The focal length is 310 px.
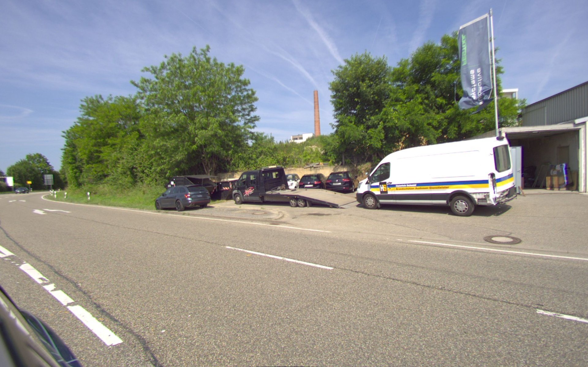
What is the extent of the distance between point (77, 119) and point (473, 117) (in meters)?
41.1

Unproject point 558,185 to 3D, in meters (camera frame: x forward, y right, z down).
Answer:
(13.09, 11.53, 0.13)

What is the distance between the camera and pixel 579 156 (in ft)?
41.4

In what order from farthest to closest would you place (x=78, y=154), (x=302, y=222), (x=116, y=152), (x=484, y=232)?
(x=78, y=154) → (x=116, y=152) → (x=302, y=222) → (x=484, y=232)

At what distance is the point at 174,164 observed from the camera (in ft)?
85.6

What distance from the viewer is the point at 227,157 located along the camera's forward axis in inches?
1084

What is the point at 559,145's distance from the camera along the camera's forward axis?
45.2 feet

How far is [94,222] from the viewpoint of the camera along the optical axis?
44.7 feet

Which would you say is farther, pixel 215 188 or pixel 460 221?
pixel 215 188

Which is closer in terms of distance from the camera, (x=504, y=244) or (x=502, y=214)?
(x=504, y=244)

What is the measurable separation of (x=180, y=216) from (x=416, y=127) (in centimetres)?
1702

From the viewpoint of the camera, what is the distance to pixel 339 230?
32.5 ft

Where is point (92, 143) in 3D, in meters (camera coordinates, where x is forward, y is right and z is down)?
(35.83, -23.07, -4.46)

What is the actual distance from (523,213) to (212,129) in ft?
62.3

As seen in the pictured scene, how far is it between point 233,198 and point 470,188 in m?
13.8

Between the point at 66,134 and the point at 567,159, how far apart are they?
176 ft

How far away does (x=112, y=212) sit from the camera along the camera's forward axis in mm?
19032

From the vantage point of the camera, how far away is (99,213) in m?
18.2

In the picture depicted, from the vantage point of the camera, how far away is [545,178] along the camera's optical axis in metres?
15.0

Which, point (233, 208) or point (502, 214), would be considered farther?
point (233, 208)

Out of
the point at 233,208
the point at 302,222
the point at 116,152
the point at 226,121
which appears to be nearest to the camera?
the point at 302,222

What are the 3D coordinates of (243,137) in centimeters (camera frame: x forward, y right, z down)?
(2808, -418, -401)

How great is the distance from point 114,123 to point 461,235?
39.4 metres
